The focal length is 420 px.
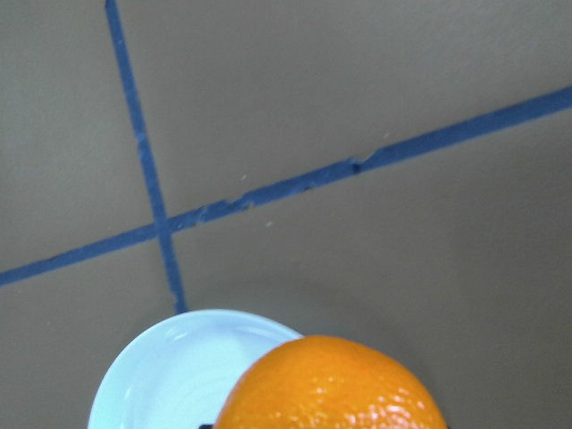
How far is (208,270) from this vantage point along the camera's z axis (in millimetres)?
249

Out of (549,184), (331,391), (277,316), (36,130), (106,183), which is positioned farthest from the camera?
(36,130)

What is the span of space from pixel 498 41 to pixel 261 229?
153mm

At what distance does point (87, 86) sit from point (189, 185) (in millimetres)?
110

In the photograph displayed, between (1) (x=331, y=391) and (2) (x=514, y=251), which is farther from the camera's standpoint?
(2) (x=514, y=251)

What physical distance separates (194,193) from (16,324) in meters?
0.17

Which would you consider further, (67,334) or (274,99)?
(67,334)

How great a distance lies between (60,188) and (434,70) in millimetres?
253

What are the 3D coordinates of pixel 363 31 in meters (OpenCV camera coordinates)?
(0.041, -0.097, 0.222)

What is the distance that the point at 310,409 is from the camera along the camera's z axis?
123 mm

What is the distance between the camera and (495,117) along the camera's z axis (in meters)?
0.20

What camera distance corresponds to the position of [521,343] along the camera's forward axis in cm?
19.2

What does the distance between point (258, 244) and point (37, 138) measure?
0.19 m

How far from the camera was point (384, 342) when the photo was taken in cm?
21.3

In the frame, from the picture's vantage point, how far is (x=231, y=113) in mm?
248

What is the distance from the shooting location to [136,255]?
0.27 meters

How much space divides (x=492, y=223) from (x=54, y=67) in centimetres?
30.4

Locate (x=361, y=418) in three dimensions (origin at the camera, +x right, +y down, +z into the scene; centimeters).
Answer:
(2.2, 6.0, 12.1)

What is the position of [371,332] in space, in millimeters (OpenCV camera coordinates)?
(44, 61, 215)

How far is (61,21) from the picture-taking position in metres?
0.30

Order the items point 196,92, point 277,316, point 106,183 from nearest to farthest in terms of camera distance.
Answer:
point 277,316, point 196,92, point 106,183

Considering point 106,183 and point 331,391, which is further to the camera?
point 106,183

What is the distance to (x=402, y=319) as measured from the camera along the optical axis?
210 mm
